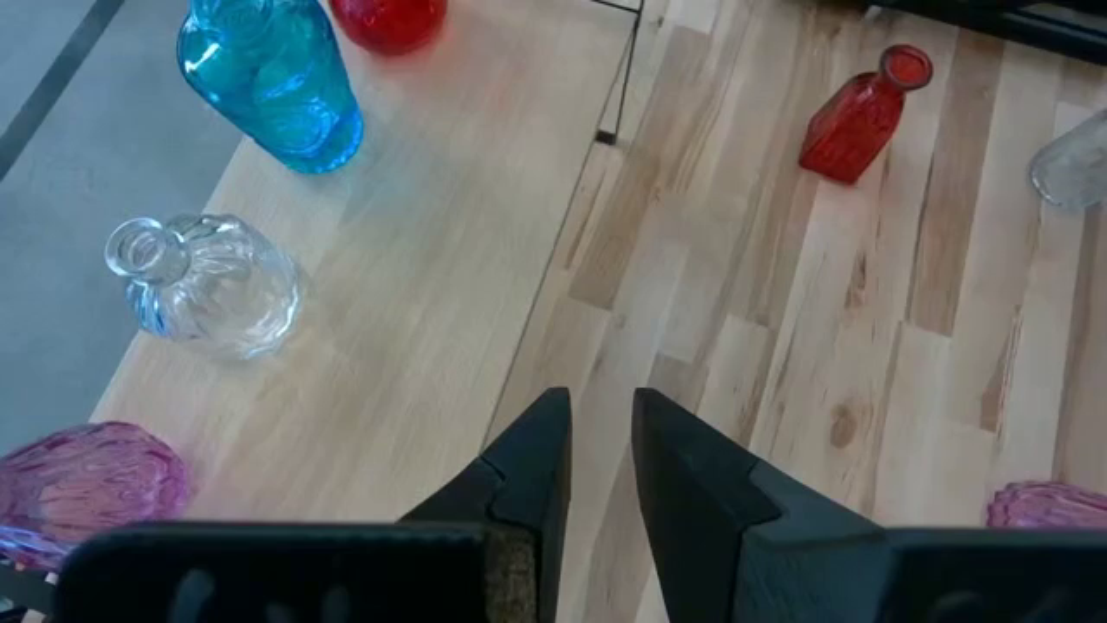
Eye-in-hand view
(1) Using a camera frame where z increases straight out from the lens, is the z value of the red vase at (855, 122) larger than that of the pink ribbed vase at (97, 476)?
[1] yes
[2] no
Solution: 1
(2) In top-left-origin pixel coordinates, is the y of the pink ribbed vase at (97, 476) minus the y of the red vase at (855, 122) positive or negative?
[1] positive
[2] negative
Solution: 1
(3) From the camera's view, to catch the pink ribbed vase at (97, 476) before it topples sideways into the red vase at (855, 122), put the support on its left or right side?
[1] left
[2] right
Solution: 2
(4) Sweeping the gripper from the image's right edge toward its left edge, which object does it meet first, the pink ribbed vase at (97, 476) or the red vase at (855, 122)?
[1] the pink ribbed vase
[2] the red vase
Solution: 2
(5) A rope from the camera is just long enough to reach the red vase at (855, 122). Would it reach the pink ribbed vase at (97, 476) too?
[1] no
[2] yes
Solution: 2
